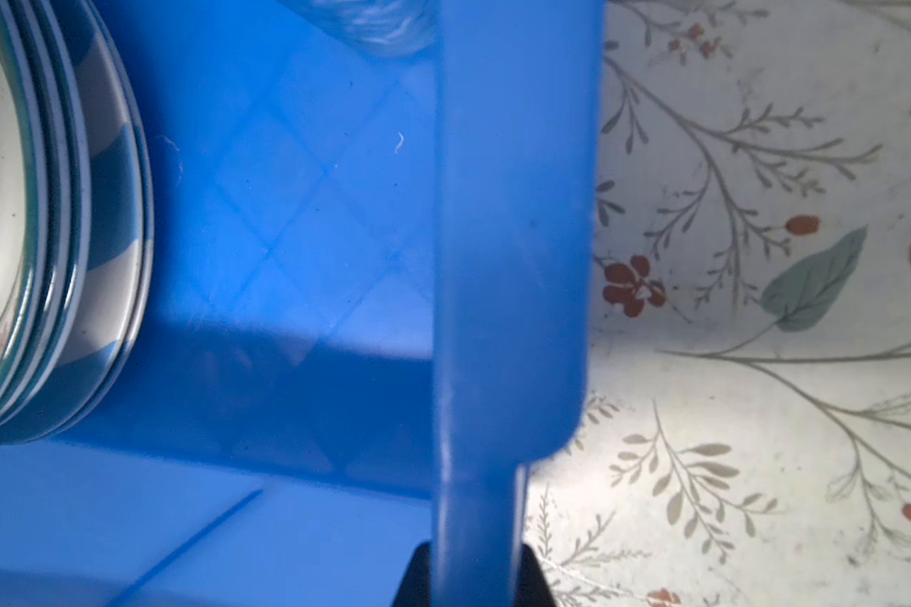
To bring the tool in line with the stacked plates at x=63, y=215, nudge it left.
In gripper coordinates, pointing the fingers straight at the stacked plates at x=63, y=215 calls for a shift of 4.9 inches to the left and 1.7 inches up.
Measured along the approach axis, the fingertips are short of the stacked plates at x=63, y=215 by 3.2 inches.
